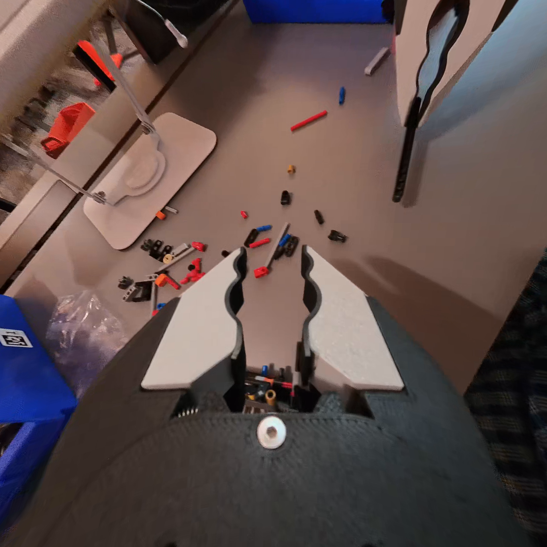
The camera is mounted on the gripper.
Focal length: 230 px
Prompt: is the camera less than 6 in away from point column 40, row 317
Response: no

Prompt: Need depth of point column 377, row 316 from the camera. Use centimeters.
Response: Approximately 8.4 cm.

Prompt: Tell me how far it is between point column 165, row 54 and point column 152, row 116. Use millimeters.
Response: 171 mm

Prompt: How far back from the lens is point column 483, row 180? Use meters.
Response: Approximately 0.206 m.

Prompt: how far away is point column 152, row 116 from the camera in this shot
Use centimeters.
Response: I'd estimate 42.1 cm.

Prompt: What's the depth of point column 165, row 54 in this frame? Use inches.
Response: 18.6 in, roughly.

